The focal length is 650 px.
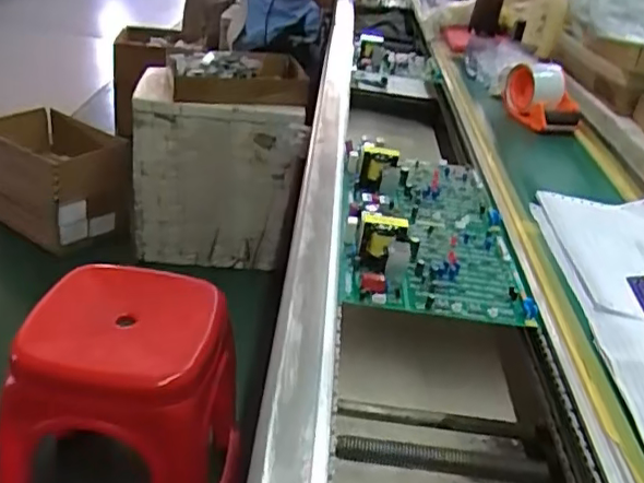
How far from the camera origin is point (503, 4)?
1441 millimetres

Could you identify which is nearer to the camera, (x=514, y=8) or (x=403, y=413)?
(x=403, y=413)

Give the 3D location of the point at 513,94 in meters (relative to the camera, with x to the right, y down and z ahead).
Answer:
(0.314, -0.241, 1.065)

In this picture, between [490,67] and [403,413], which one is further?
[490,67]

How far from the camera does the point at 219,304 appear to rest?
3.562 feet

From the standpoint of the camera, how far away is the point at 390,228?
0.618 metres

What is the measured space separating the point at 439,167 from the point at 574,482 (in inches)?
18.20

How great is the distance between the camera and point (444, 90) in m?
1.251

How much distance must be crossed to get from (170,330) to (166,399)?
99 mm

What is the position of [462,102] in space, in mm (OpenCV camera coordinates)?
(257, -255, 1189)

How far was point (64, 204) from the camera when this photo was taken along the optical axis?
6.236ft

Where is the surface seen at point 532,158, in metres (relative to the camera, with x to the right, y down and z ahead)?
(0.332, -0.130, 1.027)

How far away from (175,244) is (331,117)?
943 millimetres

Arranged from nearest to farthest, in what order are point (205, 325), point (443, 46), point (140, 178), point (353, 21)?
point (205, 325)
point (443, 46)
point (140, 178)
point (353, 21)

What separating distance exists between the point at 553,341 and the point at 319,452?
0.824 feet

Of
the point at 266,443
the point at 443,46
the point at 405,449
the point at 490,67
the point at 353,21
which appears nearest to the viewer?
the point at 266,443

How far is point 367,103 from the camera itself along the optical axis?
1.246 meters

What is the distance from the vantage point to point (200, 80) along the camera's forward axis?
1.606 m

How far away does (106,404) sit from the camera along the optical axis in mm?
896

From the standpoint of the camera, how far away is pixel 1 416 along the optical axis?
928mm

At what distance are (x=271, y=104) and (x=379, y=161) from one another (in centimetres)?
94.1

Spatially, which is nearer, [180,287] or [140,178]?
[180,287]

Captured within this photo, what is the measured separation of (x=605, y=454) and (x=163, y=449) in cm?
66.7
